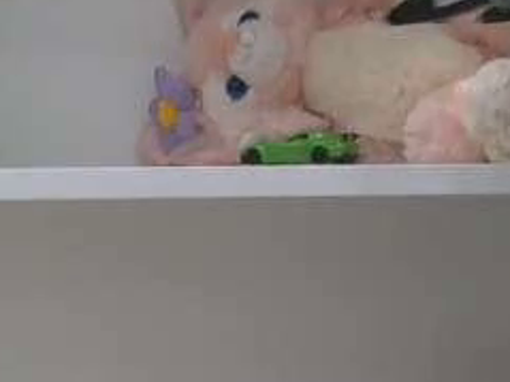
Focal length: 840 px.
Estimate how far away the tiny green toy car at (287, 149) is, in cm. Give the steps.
Real span ≈ 7.8 cm
Edges: (243, 151), (356, 147)
Apparent span = √((356 − 243)² + (151 − 147)²) = 113 px
Distance = focal length × real span / apparent span = 840 × 7.8 / 113 = 58.0 cm
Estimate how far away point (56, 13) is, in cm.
70.6
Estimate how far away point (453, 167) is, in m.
0.491
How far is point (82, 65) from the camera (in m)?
0.710
